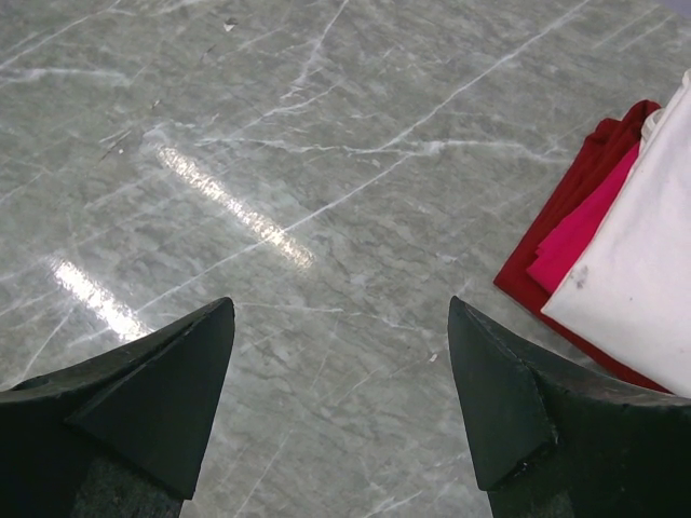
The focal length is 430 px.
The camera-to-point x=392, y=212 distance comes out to 36.9 cm.
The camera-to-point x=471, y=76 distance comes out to 40.1 cm.
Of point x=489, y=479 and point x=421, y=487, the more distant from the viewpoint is point x=421, y=487.
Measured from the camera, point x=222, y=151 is 38.1 cm away.
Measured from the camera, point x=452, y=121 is 39.0 cm away.
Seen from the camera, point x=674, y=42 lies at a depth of 41.1 cm.
